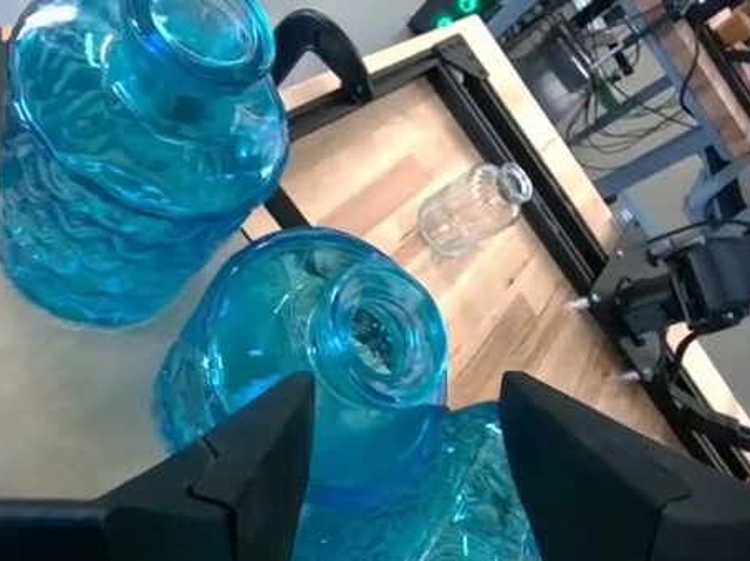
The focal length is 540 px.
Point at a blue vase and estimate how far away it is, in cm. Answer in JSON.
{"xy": [148, 133], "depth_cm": 11.2}
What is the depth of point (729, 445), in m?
0.673
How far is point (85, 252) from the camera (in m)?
0.134
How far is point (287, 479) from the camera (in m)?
0.082
